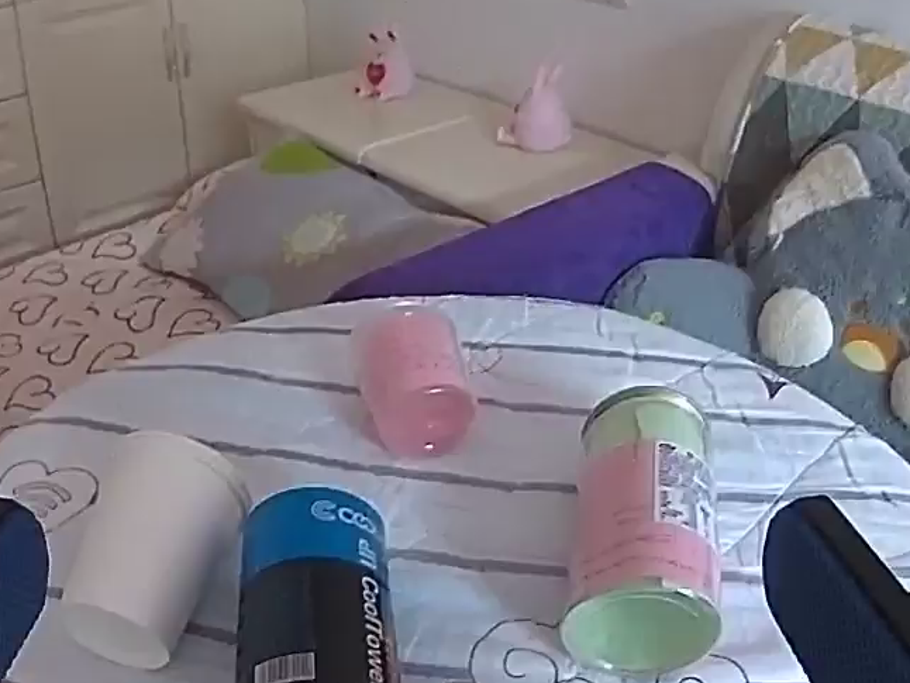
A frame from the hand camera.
Input: If depth keying removed only the more distant of the white nightstand at (430, 144) and the small pink cup at (414, 385), would the small pink cup at (414, 385) stay in the picture? Answer in JSON.
Output: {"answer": "yes"}
Input: With scissors working up from the picture's bottom, which of the blue-black can at (320, 678) or the small pink cup at (414, 385) do they reach first? Answer in JSON.
Output: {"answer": "the blue-black can"}
Input: Is the claim 'the small pink cup at (414, 385) is nearer the camera than the blue-black can at (320, 678)' true? Answer in JSON.
Output: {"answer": "no"}
